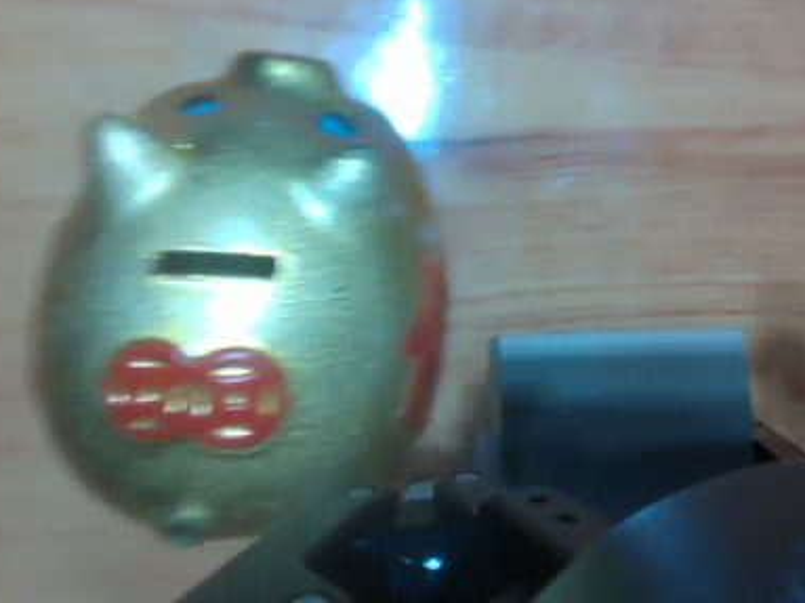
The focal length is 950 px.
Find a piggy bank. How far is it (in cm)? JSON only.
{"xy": [244, 299], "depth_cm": 26.8}
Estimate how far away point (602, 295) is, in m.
0.391
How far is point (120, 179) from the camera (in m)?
0.276
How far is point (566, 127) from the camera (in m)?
0.390
